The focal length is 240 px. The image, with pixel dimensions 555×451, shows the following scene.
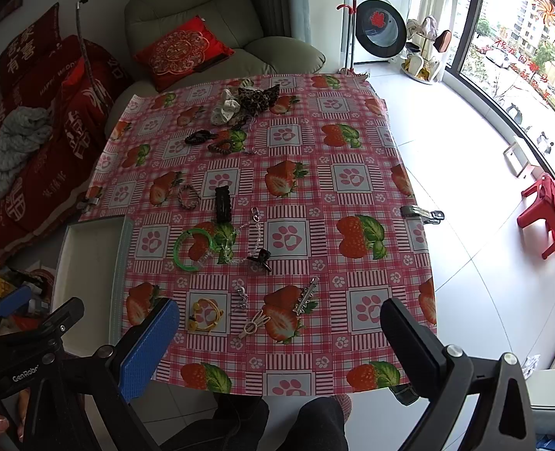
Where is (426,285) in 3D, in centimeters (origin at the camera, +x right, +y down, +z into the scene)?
(24.9, 9.8, 33.2)

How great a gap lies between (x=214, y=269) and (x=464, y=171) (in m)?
1.494

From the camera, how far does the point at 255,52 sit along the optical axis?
0.937 meters

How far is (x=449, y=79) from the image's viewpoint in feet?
4.865

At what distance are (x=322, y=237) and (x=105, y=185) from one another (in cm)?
54.6

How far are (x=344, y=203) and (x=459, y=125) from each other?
5.550ft

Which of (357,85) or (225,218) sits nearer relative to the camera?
(225,218)

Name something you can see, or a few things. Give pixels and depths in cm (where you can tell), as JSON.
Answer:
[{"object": "yellow bracelet", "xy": [206, 315]}, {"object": "black barrette", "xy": [223, 203], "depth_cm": 42.3}, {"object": "green bangle", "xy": [192, 247]}, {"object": "empty white tray", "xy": [88, 263], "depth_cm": 38.9}]

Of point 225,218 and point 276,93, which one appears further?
point 276,93

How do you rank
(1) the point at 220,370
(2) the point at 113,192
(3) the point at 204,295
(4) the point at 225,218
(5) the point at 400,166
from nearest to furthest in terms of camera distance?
1. (1) the point at 220,370
2. (3) the point at 204,295
3. (4) the point at 225,218
4. (5) the point at 400,166
5. (2) the point at 113,192

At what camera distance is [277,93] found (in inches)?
21.14

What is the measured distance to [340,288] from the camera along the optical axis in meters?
0.346

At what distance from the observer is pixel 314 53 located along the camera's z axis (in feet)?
2.658

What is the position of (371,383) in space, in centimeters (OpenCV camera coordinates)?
(13.8, 23.1, 27.3)

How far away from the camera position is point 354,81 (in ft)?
1.956

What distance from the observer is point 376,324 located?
31.6 cm

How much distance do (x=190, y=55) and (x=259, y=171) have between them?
2.983ft

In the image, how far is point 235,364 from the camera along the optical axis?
12.04 inches
